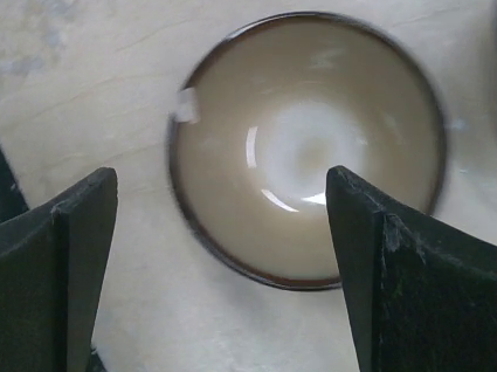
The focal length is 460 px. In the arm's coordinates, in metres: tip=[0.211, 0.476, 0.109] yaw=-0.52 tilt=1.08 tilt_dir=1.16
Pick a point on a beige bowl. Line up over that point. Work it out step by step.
Beige bowl: at (303, 93)
Going straight down, the gripper lands at: (257, 188)
Gap right in the image: about 0.024 m
Gap up in the image: about 0.046 m
Image right, in the arm's axes = (cos(yaw), sin(yaw)) = (cos(-0.52), sin(-0.52)) = (0.868, -0.497)
Image up, in the arm's axes = (-sin(yaw), cos(yaw)) = (0.497, 0.868)
Move = gap right * image right + gap up * image up = 0.024 * (0.868, -0.497) + 0.046 * (0.497, 0.868) = (0.044, 0.028) m
New position = tip + move = (0.211, 0.476) + (0.044, 0.028) = (0.255, 0.504) m
Length of the move = sqrt(0.044^2 + 0.028^2) = 0.052 m
Lined up to begin with (within 0.02 m)? 0.052 >= 0.02, so no
